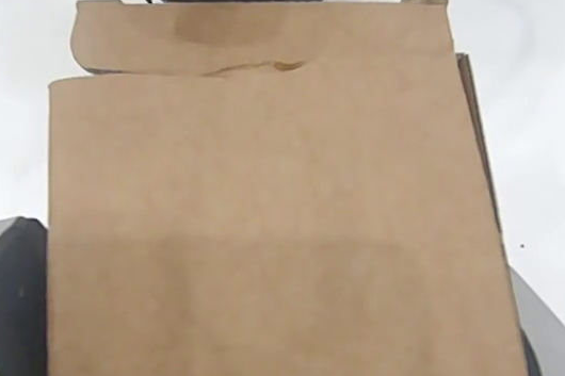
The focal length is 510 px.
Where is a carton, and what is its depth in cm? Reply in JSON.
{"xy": [279, 280], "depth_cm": 8.9}
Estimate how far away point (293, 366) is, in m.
0.086
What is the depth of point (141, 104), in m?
0.096
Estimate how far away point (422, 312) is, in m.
0.090
